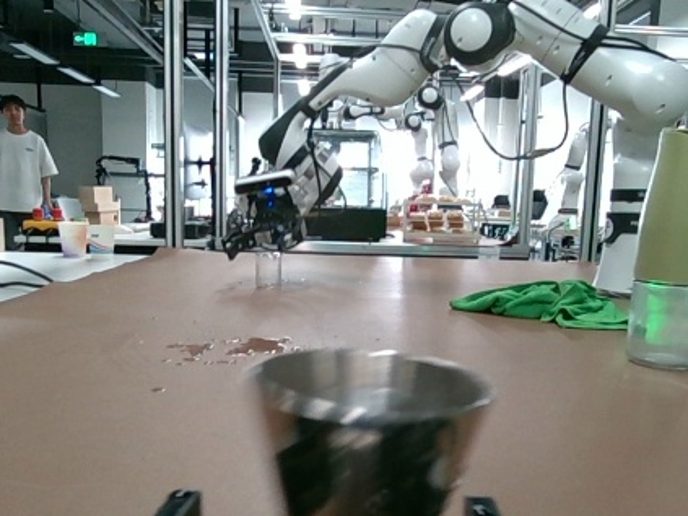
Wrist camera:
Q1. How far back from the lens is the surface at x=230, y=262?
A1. about 1491 mm

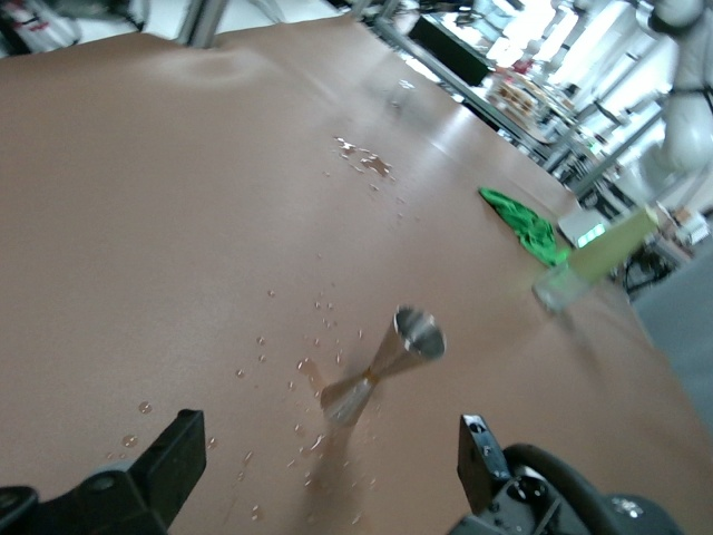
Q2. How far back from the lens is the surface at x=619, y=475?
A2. about 570 mm

